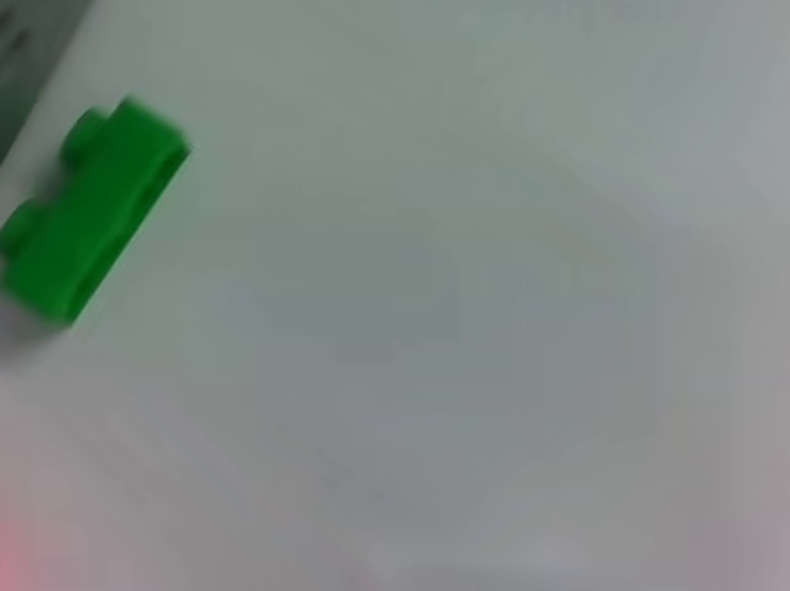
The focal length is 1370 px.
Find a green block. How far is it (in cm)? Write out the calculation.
Location: (59, 245)
Edge pixels: (22, 299), (151, 111)
Size in the image = √((151 − 22)² + (299 − 111)²) = 228 px
Actual size ≈ 3.1 cm
Distance from the camera = focal length × actual size ÷ size in the image = 1370 × 3.1 ÷ 228 = 18.6 cm
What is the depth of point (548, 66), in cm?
20.0
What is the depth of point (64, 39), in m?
0.187
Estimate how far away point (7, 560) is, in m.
0.190
